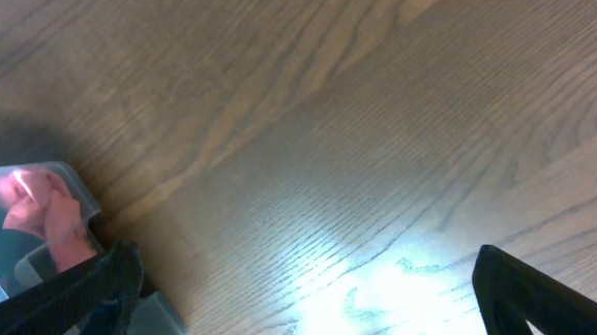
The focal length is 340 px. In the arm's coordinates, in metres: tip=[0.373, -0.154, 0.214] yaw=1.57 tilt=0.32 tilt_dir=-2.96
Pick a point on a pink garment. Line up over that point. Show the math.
Pink garment: pixel (28, 191)
Going straight down, the gripper lands at: (323, 157)
Offset right in the picture ≈ -0.251 m
Offset up in the picture ≈ -0.026 m
Picture right, in the arm's axes = (cos(yaw), sin(yaw)) = (cos(1.57), sin(1.57)) = (0.001, 1.000)
Picture up, in the arm's axes = (-sin(yaw), cos(yaw)) = (-1.000, 0.001)
Move = offset right · picture right + offset up · picture up = -0.251 · (0.001, 1.000) + (-0.026) · (-1.000, 0.001) = (0.026, -0.251) m
New position = tip + move = (0.373, -0.154) + (0.026, -0.251) = (0.399, -0.405) m
Length of the move = √(0.026² + (-0.251)²) = 0.252 m
Lined up before moving (within 0.02 m)? 0.252 ≥ 0.02, so no
